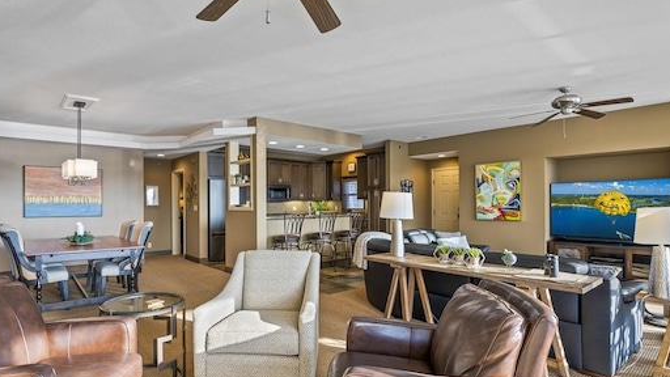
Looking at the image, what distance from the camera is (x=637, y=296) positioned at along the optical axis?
279 centimetres

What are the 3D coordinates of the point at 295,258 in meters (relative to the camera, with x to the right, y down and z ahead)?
(-0.30, 0.53, 2.92)

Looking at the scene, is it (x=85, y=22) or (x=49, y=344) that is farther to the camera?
(x=85, y=22)

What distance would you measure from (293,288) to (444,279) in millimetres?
1643

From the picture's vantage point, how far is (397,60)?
11.8 feet

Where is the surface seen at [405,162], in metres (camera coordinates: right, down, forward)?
(1.50, -0.54, 8.47)

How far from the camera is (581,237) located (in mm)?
6202

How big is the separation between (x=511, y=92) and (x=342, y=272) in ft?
12.3

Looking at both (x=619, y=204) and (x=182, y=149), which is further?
(x=182, y=149)

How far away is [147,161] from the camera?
345 inches

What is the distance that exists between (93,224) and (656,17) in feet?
26.5

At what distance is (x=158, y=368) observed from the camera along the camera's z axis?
7.96ft

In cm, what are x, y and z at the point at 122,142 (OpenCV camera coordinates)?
(-387, -84, 699)

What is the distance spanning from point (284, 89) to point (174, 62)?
49.9 inches

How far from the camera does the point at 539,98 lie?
4.99m

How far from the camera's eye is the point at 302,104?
16.7 feet

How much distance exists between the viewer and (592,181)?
6.29 m

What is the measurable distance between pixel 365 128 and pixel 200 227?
3.83 meters

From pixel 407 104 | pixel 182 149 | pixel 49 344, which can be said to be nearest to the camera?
pixel 49 344

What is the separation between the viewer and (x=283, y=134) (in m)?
6.20

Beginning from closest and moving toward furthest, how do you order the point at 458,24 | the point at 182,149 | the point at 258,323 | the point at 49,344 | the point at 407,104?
the point at 49,344, the point at 258,323, the point at 458,24, the point at 407,104, the point at 182,149

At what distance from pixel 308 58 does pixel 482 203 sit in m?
4.96

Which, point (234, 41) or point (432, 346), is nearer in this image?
point (432, 346)
